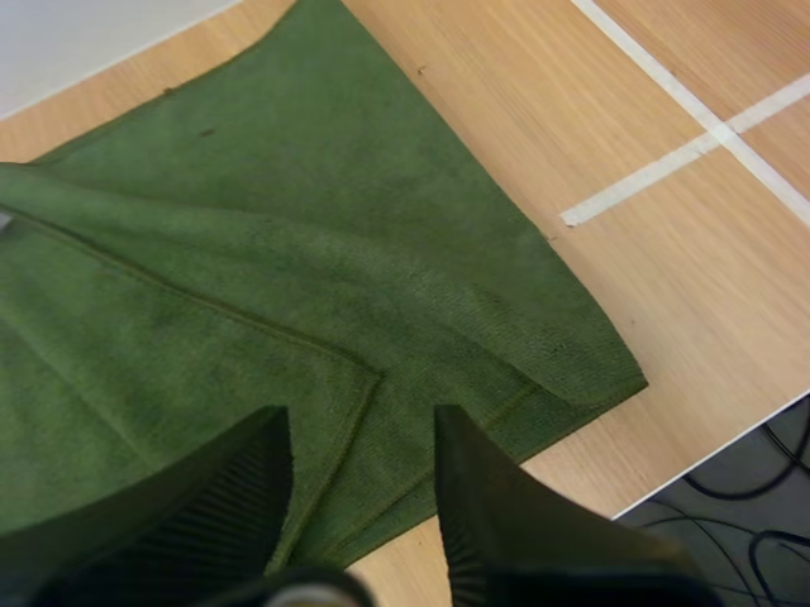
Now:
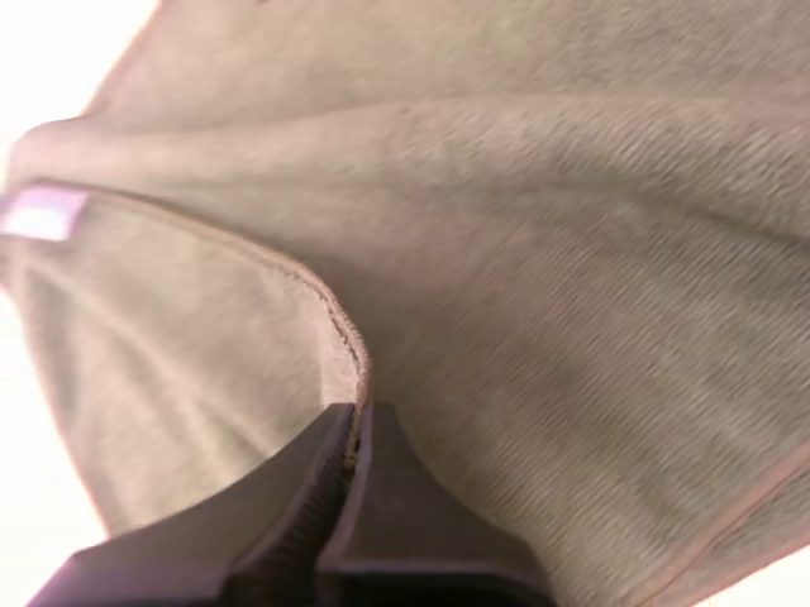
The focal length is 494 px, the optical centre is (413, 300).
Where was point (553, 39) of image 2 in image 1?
[366, 207]
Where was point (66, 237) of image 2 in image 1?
out of view
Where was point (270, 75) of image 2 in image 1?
[194, 178]
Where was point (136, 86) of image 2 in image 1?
[89, 156]
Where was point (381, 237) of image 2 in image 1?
[238, 292]
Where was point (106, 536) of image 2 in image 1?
out of view
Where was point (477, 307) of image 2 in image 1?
[286, 345]
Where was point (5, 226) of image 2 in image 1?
out of view
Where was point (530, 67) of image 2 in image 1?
[351, 218]
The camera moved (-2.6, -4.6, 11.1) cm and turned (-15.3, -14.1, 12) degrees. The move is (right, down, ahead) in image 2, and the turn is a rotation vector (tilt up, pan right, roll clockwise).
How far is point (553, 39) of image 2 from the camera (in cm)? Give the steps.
Match in image 1: (366, 207)
Lens distortion: small
With the camera's turn undone = (366, 207) rotated by (15.3, 14.1, -12) degrees = (454, 60)
Disparity in x = 454 - 553 = -99 px
Pixels from centre = 454 - 413 = 41 px
Depth = (focal length · move right - pixels from centre · move ahead) / disparity = (494 · (-2.6) - 41 · 11.1) / (-99) = (-1284.4 - 455.1) / (-99) = -1739.5 / (-99) = 17.6 cm
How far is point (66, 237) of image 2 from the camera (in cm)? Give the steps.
Match in image 1: out of view, so can't triangulate
Depth ≈ 26.6 cm
